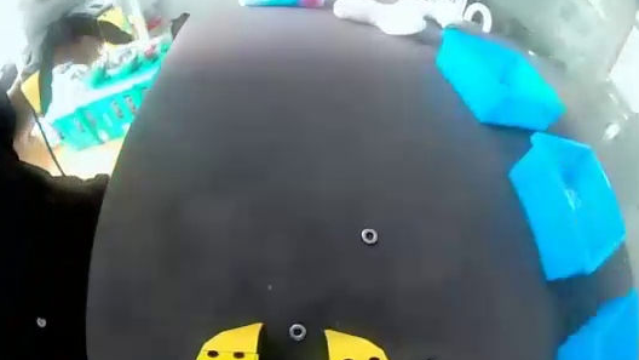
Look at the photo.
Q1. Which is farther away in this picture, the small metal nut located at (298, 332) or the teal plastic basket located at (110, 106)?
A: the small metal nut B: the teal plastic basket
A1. B

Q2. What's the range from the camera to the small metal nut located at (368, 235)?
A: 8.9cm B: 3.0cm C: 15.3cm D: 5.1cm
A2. C

